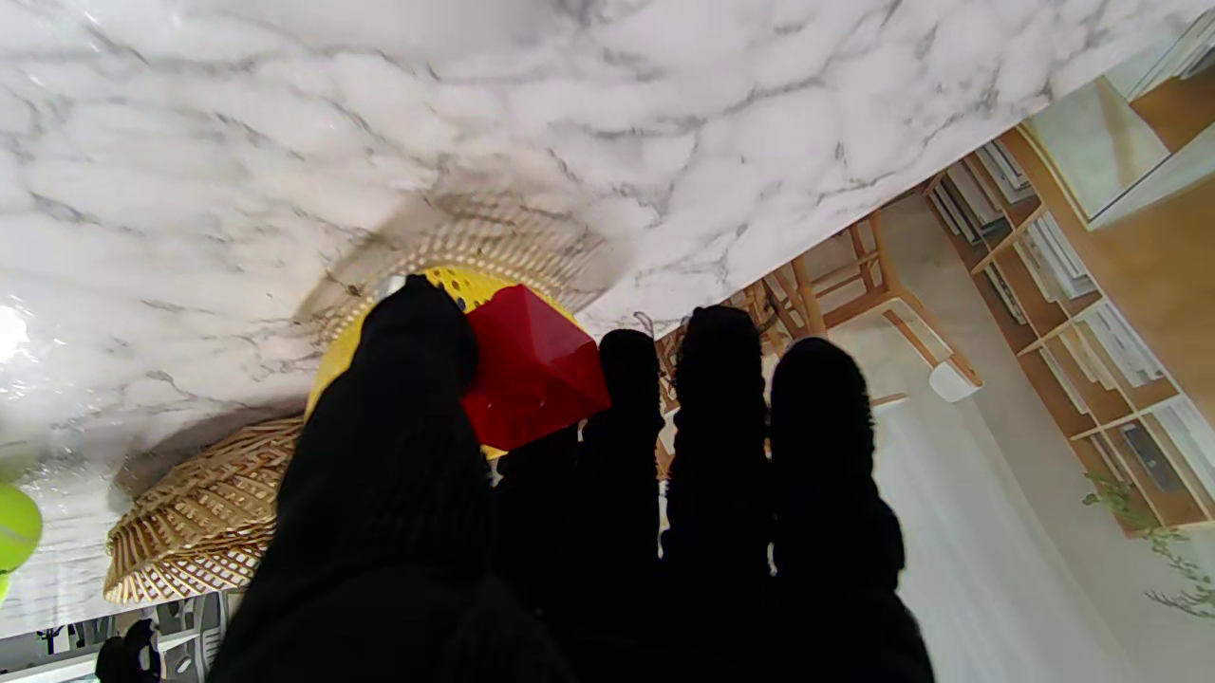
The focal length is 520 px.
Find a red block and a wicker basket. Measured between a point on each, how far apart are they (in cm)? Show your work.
Red block: pixel (537, 390), depth ~ 10.3 cm
Wicker basket: pixel (187, 542), depth ~ 32.1 cm
Difference across the image ~ 26.6 cm
Depth difference = 32.1 - 10.3 = 21.8 cm
Distance = sqrt(difference across the image**2 + depth difference**2) = sqrt(26.6**2 + 21.8**2) = 34.4 cm
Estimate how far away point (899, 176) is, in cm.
34.3
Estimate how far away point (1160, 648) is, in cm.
50.6
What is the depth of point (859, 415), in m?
0.117
